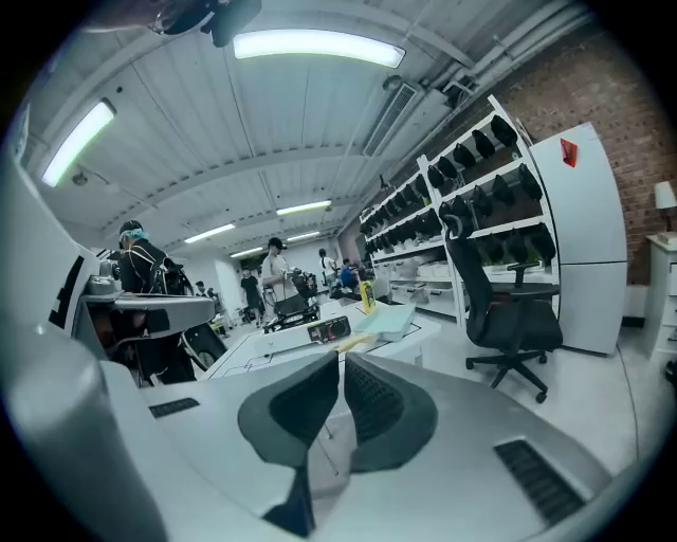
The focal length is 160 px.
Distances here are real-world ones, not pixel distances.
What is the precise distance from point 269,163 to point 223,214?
2.128m

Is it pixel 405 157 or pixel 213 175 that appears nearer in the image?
pixel 213 175

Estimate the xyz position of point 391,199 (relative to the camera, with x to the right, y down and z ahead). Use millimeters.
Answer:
(811, -1150, 2298)

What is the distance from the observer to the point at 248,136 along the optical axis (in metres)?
1.514

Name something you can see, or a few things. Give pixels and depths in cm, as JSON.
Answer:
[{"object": "pan", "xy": [394, 317], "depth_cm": 54.0}]

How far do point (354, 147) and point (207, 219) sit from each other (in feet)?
11.983

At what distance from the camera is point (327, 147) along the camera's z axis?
7.304 feet

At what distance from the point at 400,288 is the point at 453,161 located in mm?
2090

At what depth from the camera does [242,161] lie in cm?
190.4

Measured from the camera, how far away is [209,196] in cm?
237.0

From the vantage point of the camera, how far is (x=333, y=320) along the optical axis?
52.4 cm

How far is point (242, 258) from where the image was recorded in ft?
16.186

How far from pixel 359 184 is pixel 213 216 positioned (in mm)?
3786

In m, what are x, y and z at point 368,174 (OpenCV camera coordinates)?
(0.692, -2.401, 3.471)

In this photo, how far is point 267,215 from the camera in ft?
13.189

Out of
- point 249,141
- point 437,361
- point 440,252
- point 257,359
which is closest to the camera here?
point 257,359

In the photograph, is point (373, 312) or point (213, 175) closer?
point (373, 312)

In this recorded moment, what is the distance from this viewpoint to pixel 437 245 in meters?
1.737
